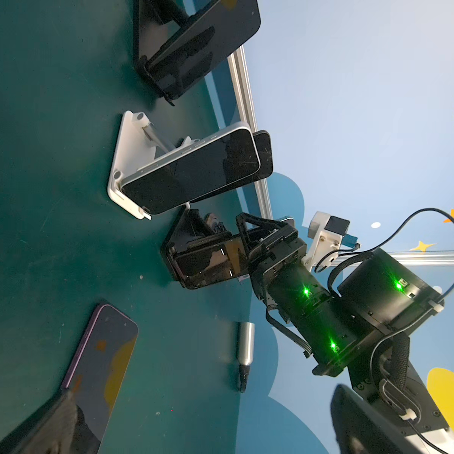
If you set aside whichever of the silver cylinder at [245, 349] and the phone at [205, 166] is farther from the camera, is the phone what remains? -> yes
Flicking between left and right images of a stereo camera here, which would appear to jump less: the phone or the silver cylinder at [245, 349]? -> the silver cylinder
